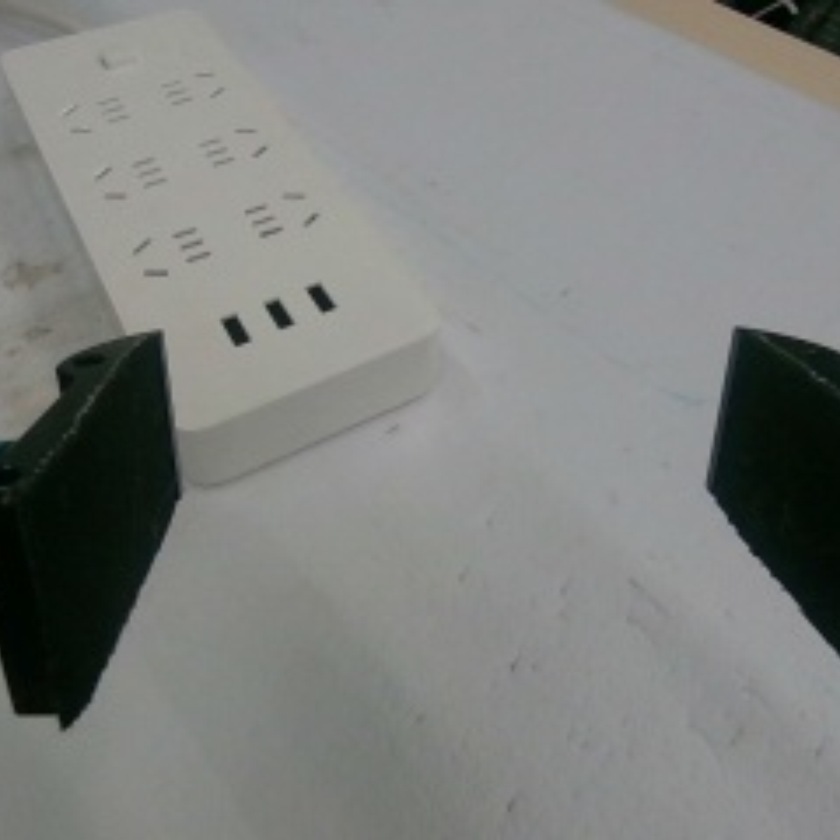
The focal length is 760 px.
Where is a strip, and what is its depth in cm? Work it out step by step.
Position in the image: (215, 229)
Endpoints: (98, 277), (331, 172)
Size in pixels = √((331 - 98)² + (277 - 172)²) = 256 px
Actual size ≈ 8.7 cm
Depth = focal length · actual size / size in pixels = 760 · 8.7 / 256 = 25.8 cm
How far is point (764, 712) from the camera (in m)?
0.193
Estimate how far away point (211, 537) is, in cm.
21.8
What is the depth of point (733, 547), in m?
0.220
